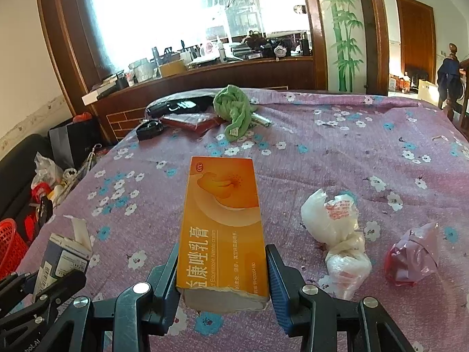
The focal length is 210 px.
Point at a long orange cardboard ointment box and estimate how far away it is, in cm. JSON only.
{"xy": [222, 221], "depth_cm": 11.5}
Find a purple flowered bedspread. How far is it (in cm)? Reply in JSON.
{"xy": [364, 149], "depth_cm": 27.3}
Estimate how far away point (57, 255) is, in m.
0.131
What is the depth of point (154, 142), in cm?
43.2
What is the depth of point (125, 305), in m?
0.066
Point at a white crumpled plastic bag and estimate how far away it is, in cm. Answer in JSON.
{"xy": [337, 228], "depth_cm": 15.5}
